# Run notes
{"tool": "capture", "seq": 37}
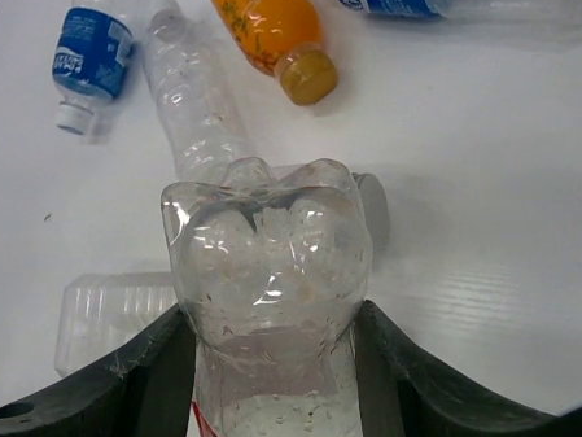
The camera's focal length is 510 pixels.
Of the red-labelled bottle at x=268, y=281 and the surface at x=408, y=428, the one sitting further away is the red-labelled bottle at x=268, y=281.
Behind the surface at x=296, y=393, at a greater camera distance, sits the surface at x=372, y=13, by 21.5 centimeters.
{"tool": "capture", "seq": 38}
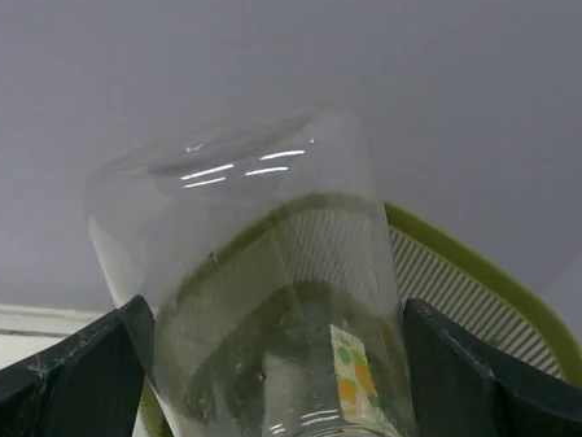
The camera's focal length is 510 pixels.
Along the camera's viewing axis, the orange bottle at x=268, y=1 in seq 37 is 36.3 centimeters out.
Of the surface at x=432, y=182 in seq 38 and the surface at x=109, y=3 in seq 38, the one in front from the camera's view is the surface at x=109, y=3 in seq 38.
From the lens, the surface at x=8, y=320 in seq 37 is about 52.6 centimeters away.
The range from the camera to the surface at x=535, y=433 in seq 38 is 6.5 centimeters.
